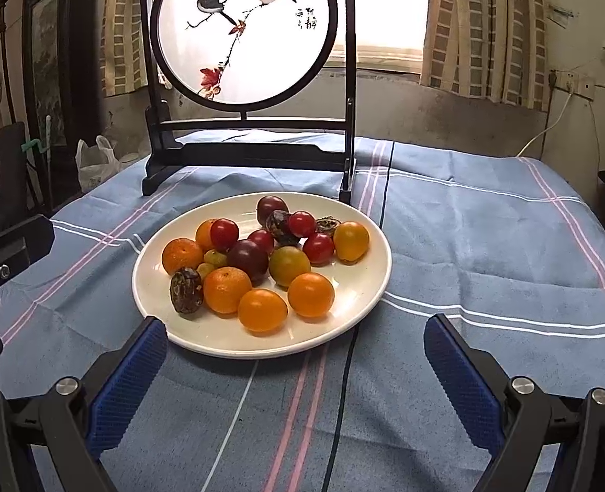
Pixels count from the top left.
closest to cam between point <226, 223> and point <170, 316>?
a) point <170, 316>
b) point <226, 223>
a
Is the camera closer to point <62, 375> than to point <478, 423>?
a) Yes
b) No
b
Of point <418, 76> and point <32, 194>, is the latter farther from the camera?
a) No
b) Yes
b
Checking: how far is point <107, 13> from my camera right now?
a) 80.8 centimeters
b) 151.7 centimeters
a
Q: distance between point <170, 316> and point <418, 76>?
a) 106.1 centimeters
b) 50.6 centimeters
a
